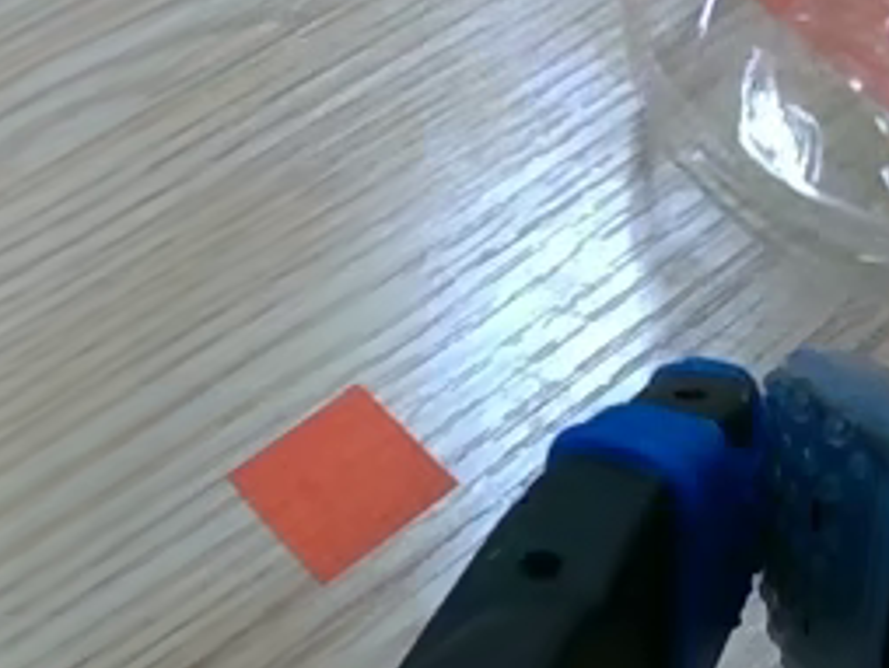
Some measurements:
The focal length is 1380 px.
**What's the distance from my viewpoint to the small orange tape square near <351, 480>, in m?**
Looks like 0.165 metres.

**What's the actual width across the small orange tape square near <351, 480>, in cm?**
roughly 1.9 centimetres

